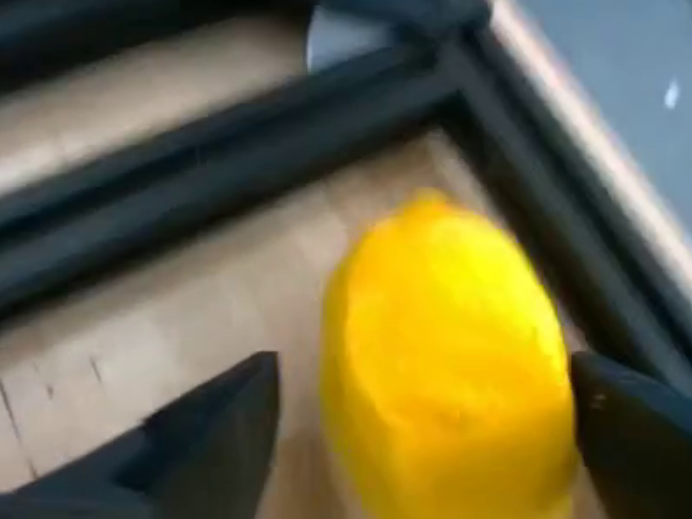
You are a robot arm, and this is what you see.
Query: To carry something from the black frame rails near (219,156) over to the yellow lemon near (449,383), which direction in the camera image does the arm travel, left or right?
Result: right
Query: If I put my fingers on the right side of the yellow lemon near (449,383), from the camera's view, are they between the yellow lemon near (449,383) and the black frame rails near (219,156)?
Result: no
